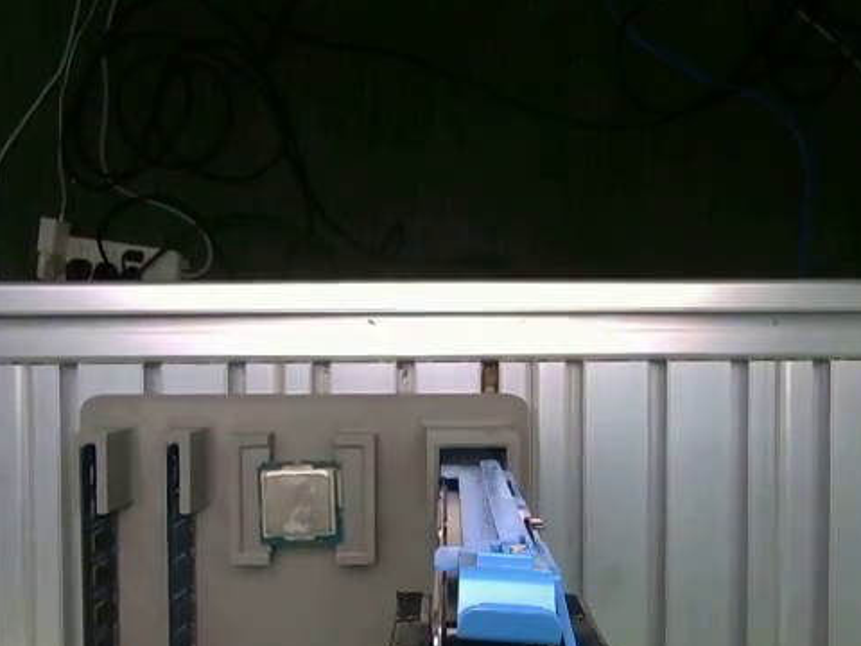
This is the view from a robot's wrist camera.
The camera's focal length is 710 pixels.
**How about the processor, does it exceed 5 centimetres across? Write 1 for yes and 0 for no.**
0

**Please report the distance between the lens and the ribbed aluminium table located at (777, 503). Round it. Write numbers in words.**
Thirty-four centimetres.

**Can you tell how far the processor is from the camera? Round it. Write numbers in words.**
Thirty-two centimetres.

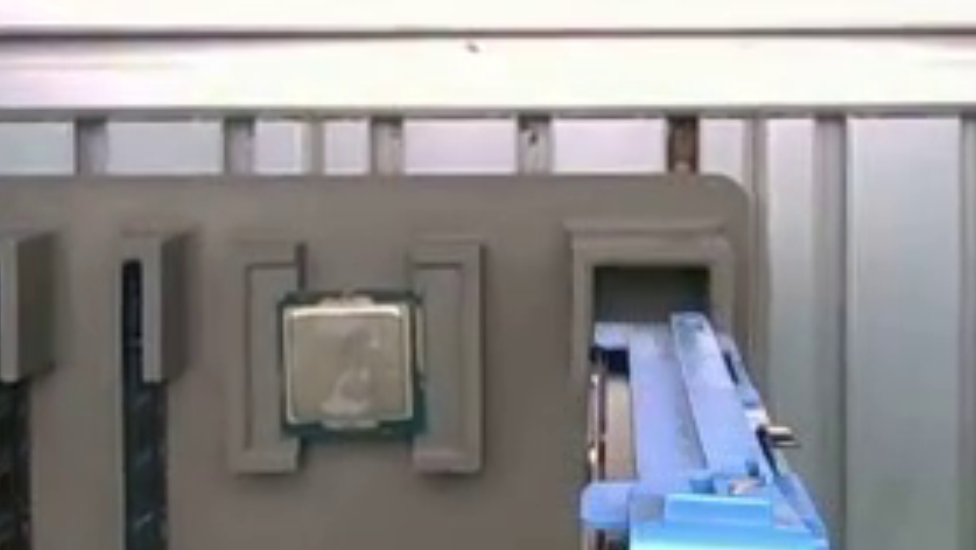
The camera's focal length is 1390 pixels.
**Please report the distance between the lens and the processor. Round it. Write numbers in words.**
Thirty-five centimetres.

